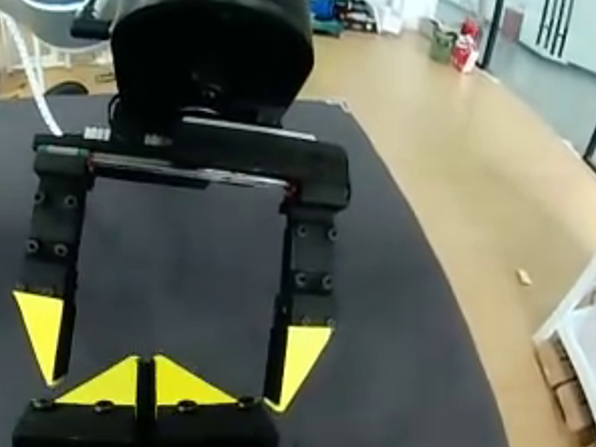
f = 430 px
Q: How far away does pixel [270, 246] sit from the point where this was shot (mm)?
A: Approximately 400mm.
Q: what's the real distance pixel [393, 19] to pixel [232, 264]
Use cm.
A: Approximately 424.7cm.
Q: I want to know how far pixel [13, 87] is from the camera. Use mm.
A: Approximately 2094mm.
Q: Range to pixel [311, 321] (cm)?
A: Approximately 16.8cm.
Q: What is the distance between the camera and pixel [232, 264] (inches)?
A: Approximately 14.7in.
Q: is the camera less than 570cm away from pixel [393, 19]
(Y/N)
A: Y.
